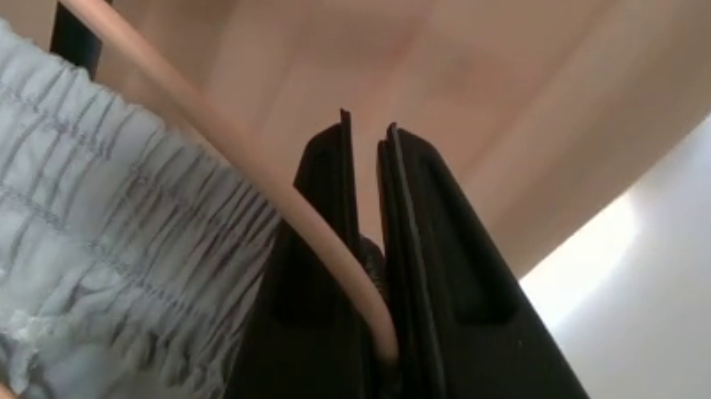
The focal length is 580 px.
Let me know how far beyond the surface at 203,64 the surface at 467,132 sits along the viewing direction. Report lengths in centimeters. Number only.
17.1
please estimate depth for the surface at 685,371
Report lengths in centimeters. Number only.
74.0
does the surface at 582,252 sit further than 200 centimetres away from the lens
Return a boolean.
false
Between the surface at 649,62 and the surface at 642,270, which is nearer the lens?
surface at 649,62
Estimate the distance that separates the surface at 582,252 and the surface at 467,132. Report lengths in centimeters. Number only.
27.5
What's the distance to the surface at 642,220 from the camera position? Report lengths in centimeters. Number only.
77.2
